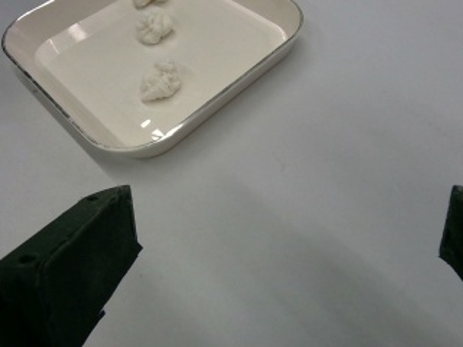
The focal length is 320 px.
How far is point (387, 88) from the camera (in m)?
0.187
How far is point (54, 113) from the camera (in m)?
0.187
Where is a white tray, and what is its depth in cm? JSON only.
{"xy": [70, 44], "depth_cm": 21.5}
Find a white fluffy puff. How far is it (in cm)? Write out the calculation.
Pixel: (162, 83)
Edges: (141, 83), (178, 76)
Size in pixels = sqrt((178 - 141)^2 + (83 - 76)^2) = 38 px
Actual size: about 2.2 cm
Depth = focal length * actual size / size in pixels = 320 * 2.2 / 38 = 18.5 cm
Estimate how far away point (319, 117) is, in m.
0.178
